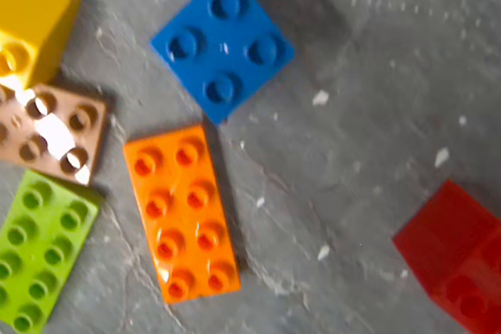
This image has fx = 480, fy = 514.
(1) Q: distance between the yellow brick located at (10, 18) and the blue brick located at (223, 48)?
Solution: 7.3 cm
(2) Can you estimate how wide the blue brick located at (223, 48) actually is?
Solution: 3.1 cm
